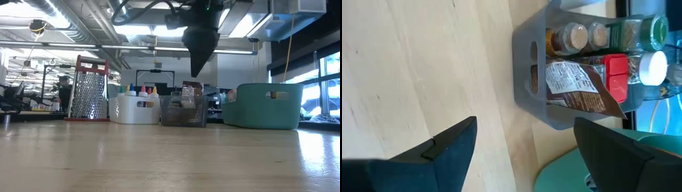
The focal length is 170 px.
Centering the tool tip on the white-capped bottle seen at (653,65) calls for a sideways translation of 16.8 centimetres right.
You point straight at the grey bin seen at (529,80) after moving 1.0 centimetres right and 0.1 centimetres up.
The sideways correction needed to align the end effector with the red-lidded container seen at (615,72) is 12.3 centimetres right.
